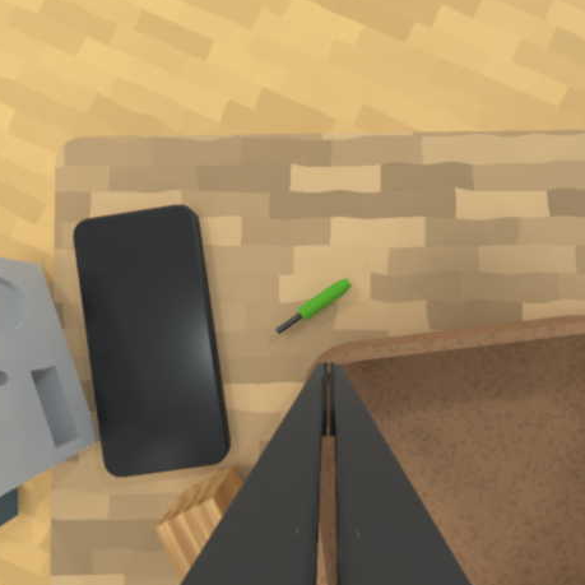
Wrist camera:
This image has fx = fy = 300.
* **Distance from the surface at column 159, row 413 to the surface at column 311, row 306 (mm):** 110 mm
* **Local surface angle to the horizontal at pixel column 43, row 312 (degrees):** 90°
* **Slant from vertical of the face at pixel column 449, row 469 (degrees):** 90°
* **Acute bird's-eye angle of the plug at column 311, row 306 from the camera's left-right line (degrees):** 35°
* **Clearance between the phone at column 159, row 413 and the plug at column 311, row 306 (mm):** 38 mm
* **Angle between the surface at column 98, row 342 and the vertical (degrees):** 90°
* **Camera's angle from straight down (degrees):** 8°
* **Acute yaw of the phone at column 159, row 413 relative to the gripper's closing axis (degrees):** 81°
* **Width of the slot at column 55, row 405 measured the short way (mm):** 15 mm
